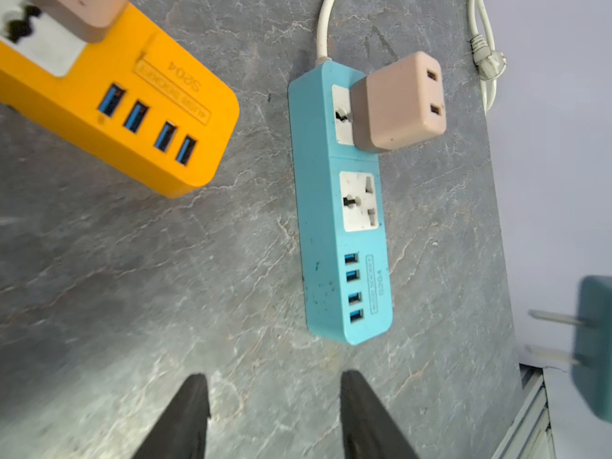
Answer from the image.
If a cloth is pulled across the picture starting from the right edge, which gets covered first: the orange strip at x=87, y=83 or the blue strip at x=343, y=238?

The blue strip

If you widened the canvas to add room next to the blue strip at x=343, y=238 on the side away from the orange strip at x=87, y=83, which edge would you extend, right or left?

Right

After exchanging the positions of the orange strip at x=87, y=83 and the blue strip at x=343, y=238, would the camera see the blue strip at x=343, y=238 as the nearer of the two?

Yes

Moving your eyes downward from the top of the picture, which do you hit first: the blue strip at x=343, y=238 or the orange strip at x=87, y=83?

The orange strip

